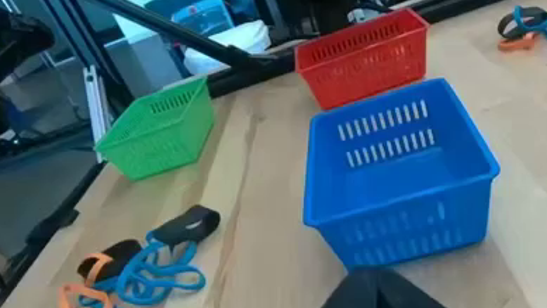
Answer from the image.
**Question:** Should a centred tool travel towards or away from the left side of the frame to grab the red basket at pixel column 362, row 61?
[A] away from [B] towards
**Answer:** [A] away from

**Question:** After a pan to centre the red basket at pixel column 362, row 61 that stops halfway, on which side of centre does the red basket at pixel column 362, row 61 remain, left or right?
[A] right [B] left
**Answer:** [A] right

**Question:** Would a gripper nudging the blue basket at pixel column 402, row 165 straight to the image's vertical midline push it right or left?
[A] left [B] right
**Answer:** [A] left

